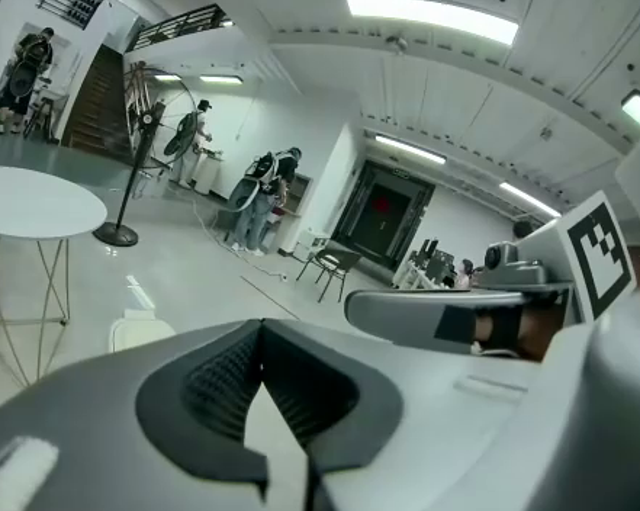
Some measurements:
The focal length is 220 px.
distance from camera to point [156, 298]?
About 3.7 ft.
What depth would a depth sensor at the camera report for point [314, 225]?
About 13.2 ft.
Note to self: check how much farther point [308, 39] is from the camera than point [218, 315].
About 1.3 ft.
Guess how far point [272, 262] is from the lens.
About 9.7 ft.
